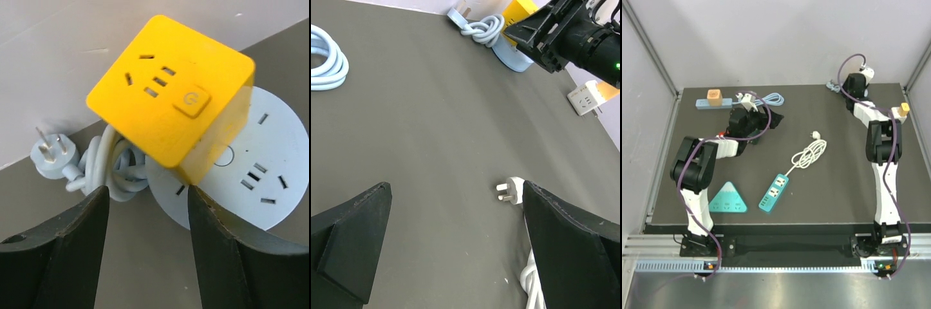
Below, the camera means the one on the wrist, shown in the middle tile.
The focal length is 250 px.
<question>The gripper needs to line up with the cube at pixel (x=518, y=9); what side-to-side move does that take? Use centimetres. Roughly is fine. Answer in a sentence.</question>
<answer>The TCP must translate sideways to align with the cube at pixel (x=518, y=9), by 11 centimetres to the right.</answer>
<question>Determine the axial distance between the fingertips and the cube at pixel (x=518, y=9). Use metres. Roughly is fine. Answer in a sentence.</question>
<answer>In the gripper's forward direction, the gap from the tips to the cube at pixel (x=518, y=9) measures 0.40 metres.</answer>
